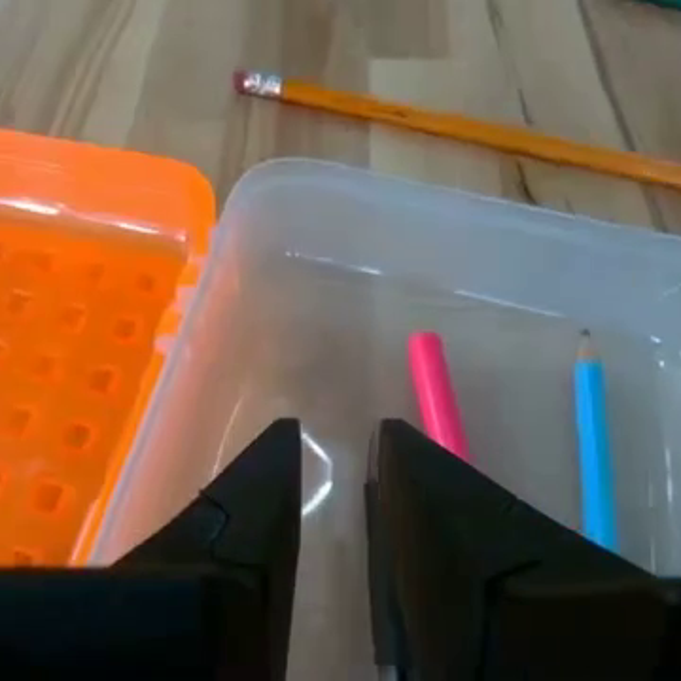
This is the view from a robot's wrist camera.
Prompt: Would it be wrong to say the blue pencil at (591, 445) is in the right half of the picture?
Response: no

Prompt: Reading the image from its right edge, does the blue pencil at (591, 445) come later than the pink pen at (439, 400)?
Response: no

